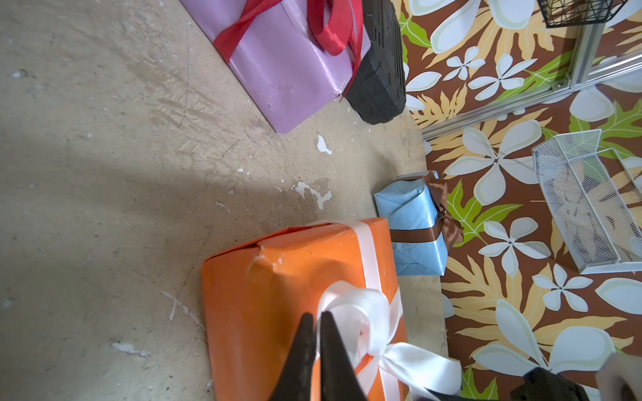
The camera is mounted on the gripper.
Judging by eye, point x=112, y=59 is 13.0 cm from the camera.
Judging by eye, point x=131, y=324 is 11.7 cm from the camera.
Judging by eye, point x=501, y=314 is 58.3 cm from the camera.
Judging by eye, point x=358, y=113 is 37.9 cm from the camera.
Judging by eye, point x=336, y=185 is 29.4 cm from the camera.
Judging by eye, point x=472, y=364 is 59.3 cm from the camera.
